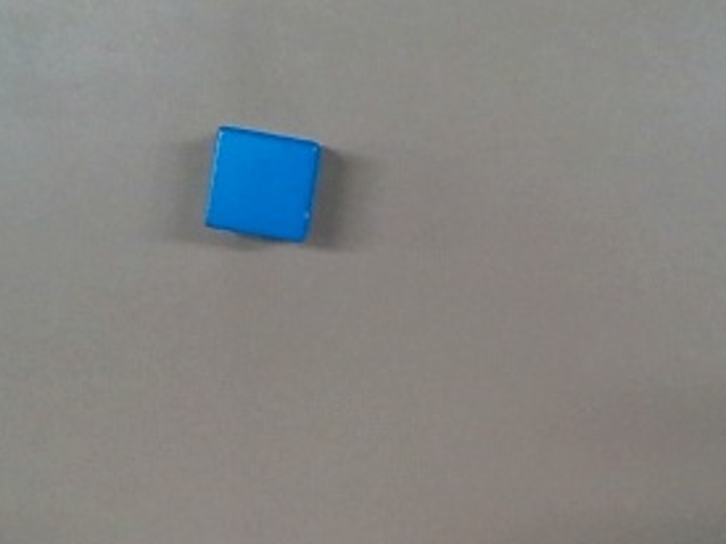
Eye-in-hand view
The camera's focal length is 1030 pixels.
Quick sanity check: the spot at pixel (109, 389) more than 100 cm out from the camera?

no

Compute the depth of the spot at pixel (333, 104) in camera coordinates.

about 55.0 cm

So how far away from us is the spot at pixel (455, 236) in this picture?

about 55.5 cm

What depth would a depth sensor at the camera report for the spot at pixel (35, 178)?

about 55.6 cm

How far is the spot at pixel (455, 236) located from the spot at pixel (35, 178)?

about 22.7 cm

